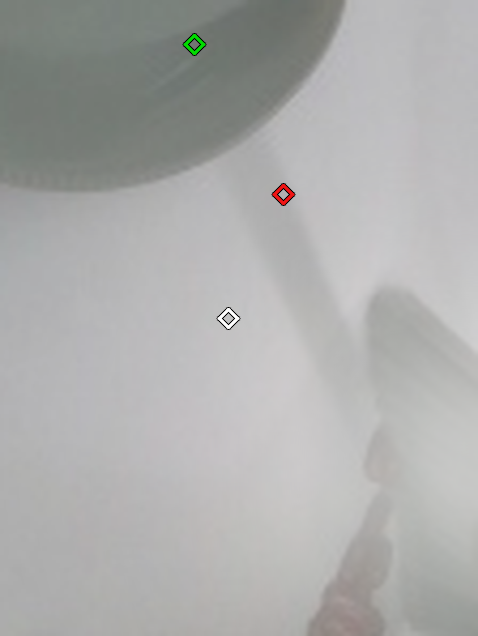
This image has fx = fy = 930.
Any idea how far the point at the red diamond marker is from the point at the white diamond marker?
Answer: 1.4in
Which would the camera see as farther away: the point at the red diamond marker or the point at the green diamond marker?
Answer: The point at the red diamond marker
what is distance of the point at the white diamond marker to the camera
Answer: 9.7in
